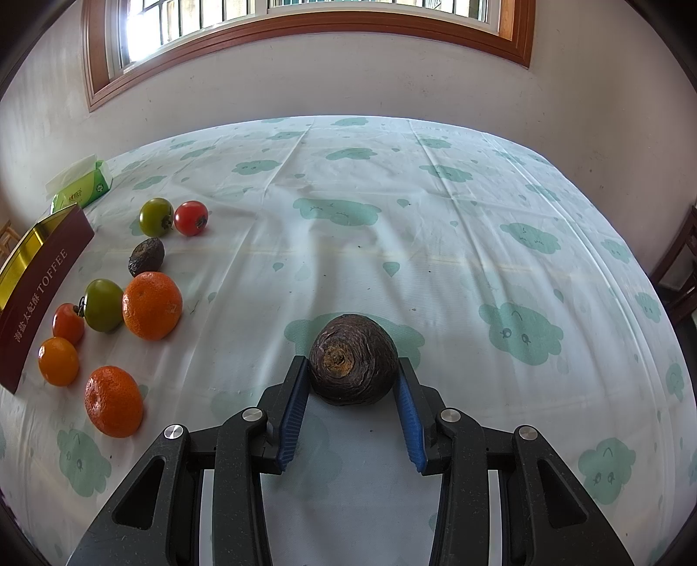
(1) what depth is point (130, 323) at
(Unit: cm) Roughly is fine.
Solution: Looks like 12 centimetres.
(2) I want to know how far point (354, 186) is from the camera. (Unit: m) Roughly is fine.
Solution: The camera is 0.25 metres from point (354, 186).
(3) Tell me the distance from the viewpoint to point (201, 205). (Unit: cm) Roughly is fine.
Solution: The depth is 19 centimetres.
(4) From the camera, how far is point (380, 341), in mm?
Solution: Maybe 108 millimetres.
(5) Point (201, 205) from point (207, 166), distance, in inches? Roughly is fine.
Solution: I'd say 7 inches.
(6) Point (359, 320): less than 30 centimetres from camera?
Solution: yes
